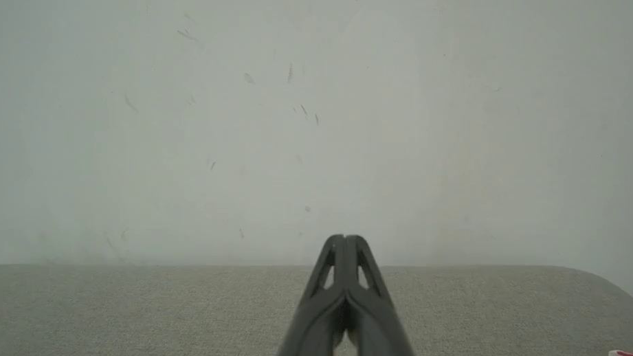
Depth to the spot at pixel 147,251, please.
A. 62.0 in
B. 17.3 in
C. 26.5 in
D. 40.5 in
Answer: C
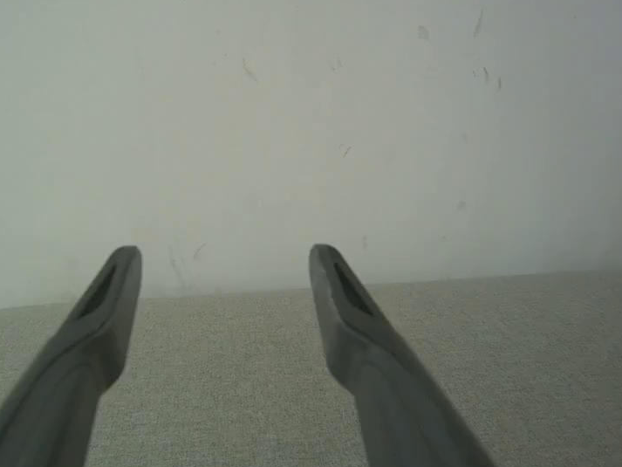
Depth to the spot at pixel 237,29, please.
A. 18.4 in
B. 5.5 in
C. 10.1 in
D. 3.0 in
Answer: A
